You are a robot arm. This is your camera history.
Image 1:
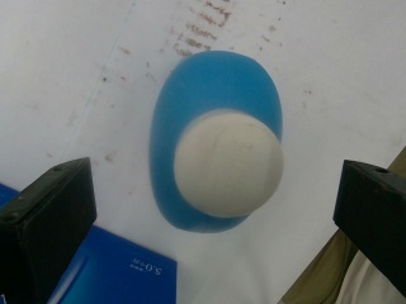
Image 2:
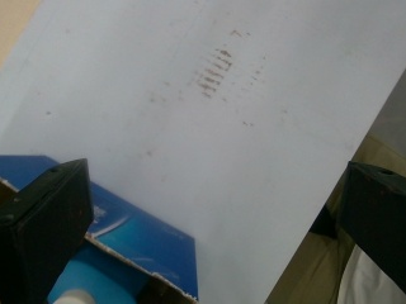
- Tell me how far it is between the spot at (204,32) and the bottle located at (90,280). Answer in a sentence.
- The 3D distance between the spot at (204,32) and the bottle located at (90,280) comes to 35.4 centimeters.
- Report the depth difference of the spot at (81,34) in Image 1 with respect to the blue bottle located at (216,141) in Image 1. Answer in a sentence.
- The range offset of the spot at (81,34) in Image 1 beyond the blue bottle located at (216,141) in Image 1 is 16.4 centimeters.
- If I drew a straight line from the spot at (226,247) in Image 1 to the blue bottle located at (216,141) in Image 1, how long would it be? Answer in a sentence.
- The distance of the spot at (226,247) in Image 1 from the blue bottle located at (216,141) in Image 1 is about 26.0 centimeters.
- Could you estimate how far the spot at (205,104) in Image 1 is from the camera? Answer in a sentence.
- The z-distance from the camera to the spot at (205,104) in Image 1 is 8.9 centimeters.
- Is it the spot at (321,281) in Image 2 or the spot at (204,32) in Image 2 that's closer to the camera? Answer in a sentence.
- Between the spot at (321,281) in Image 2 and the spot at (204,32) in Image 2, the one more in the foreground is the spot at (204,32) in Image 2.
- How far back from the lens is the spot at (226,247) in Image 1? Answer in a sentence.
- The estimated depth of the spot at (226,247) in Image 1 from the camera is 30.5 centimeters.
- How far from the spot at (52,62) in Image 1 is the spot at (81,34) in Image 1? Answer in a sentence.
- The estimated distance from the spot at (52,62) in Image 1 to the spot at (81,34) in Image 1 is 3.6 centimeters.
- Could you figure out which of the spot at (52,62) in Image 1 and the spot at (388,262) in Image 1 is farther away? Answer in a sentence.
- Depth comparison of the spot at (52,62) in Image 1 and the spot at (388,262) in Image 1: the farther is the spot at (52,62) in Image 1.
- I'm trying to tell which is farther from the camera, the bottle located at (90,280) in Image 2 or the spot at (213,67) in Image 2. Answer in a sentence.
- Of the two, the bottle located at (90,280) in Image 2 and the spot at (213,67) in Image 2, the farther is the spot at (213,67) in Image 2.
